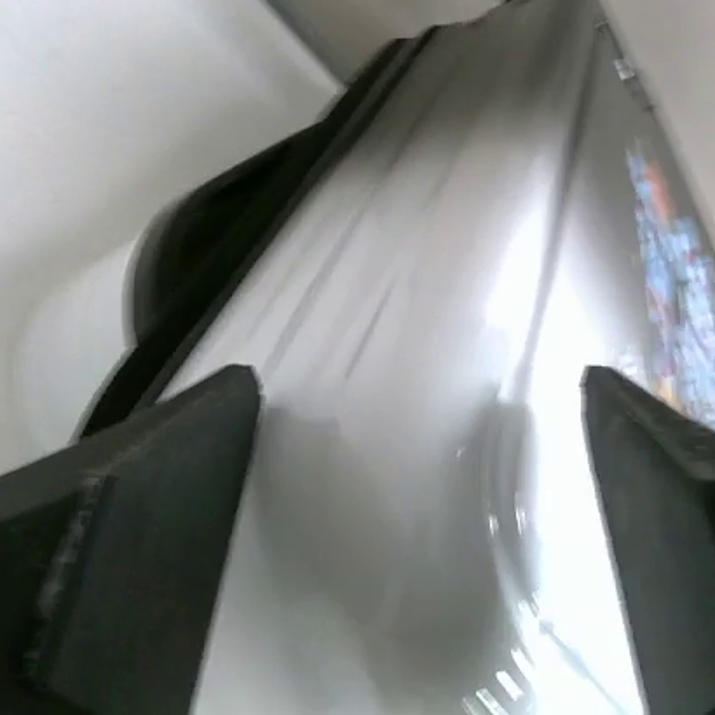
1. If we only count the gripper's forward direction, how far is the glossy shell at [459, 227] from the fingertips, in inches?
2.0
